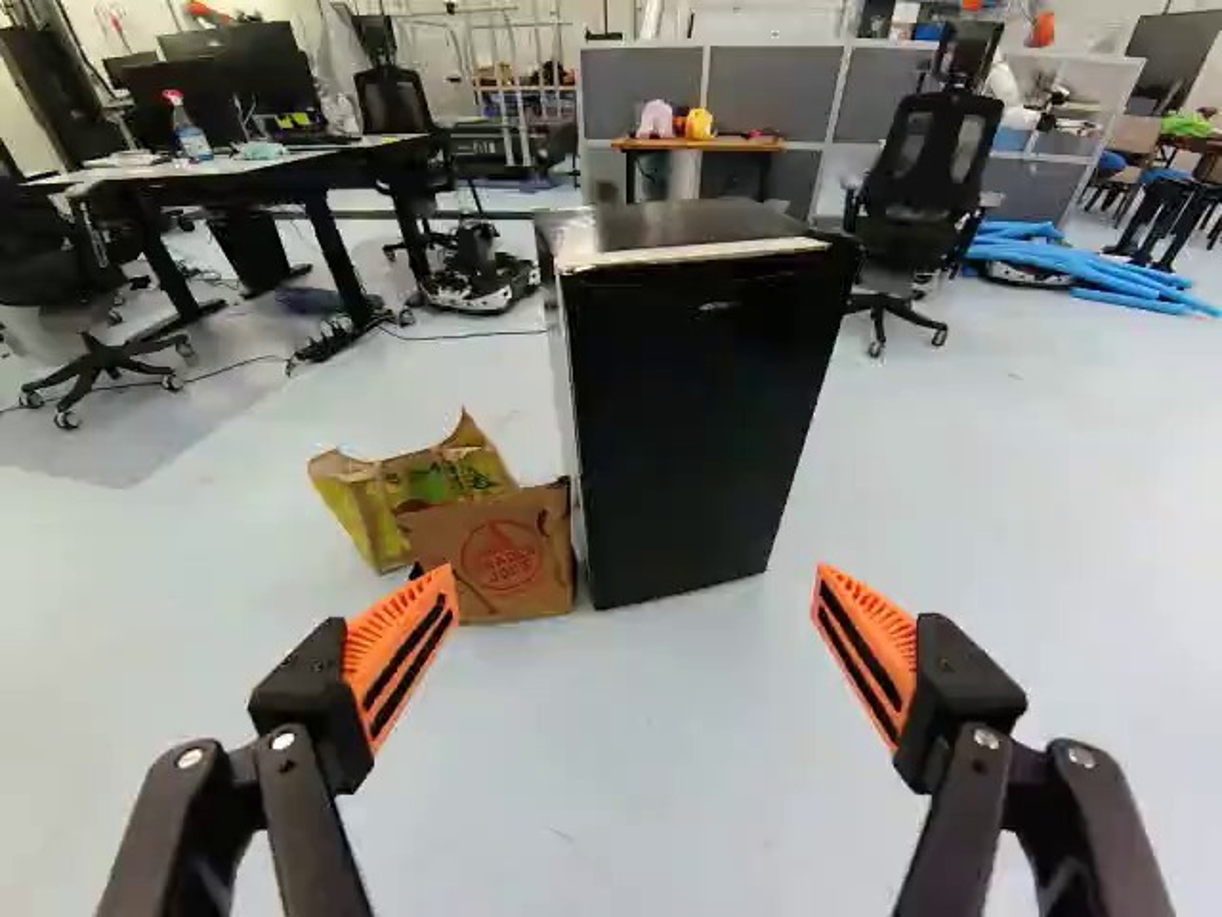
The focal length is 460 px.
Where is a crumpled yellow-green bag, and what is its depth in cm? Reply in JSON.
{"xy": [363, 505], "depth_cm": 113.6}
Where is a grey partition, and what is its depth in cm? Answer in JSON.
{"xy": [776, 88], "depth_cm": 273.8}
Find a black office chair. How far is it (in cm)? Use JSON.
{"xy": [925, 182], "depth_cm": 179.2}
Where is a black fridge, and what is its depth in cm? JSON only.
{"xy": [709, 404], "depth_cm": 77.3}
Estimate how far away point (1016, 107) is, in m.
2.217
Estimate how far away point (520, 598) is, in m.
1.053
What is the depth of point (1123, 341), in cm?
220.5
